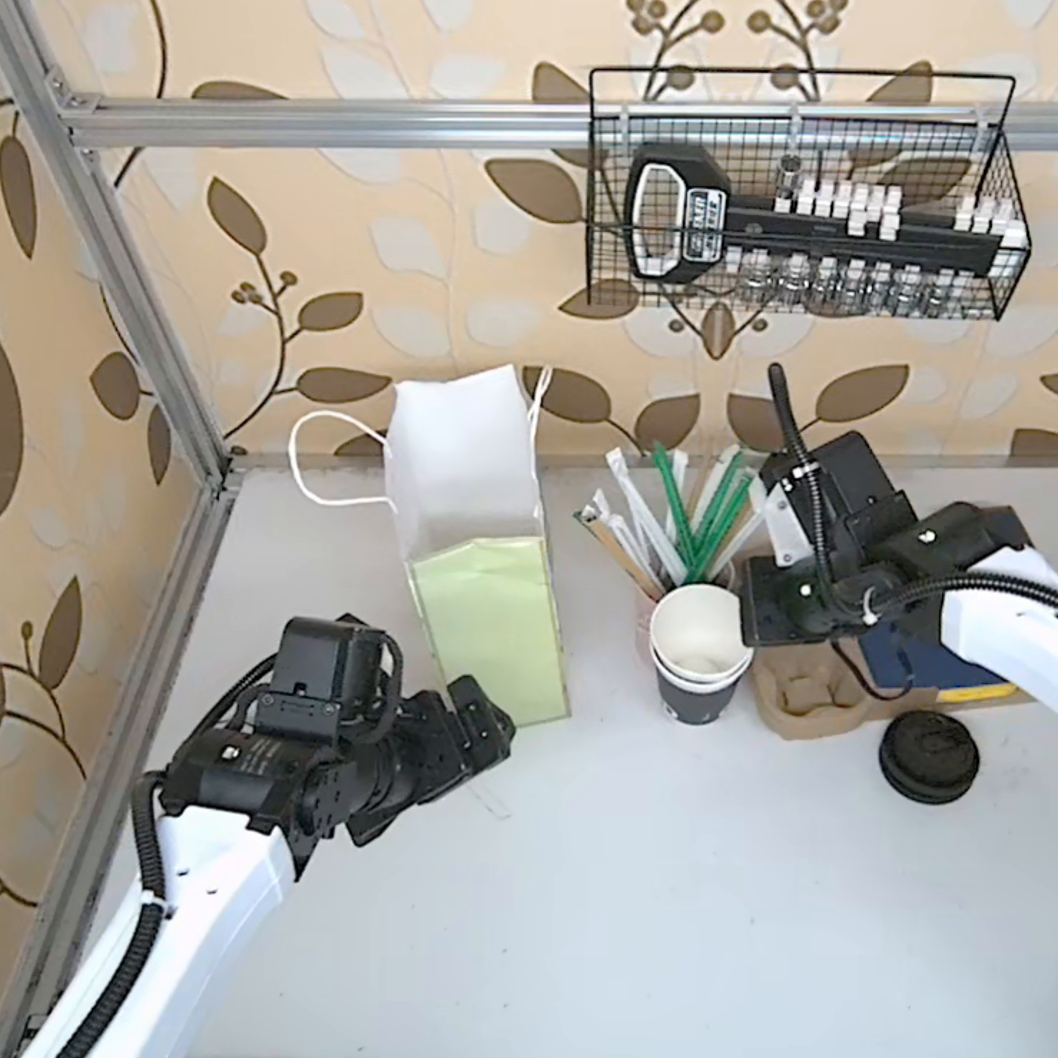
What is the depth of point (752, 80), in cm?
91.8
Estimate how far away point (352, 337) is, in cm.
112.9
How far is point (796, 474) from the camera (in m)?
0.677
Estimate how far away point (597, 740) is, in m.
1.023
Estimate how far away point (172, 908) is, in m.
0.492
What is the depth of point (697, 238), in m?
0.868
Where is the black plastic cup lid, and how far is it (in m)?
(927, 756), 0.963 m
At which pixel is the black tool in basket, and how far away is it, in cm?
(683, 225), 86.1 cm
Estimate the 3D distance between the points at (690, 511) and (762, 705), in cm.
19.0
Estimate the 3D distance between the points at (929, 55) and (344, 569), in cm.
65.3
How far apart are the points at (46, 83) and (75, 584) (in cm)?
44.4
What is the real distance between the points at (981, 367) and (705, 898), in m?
0.651
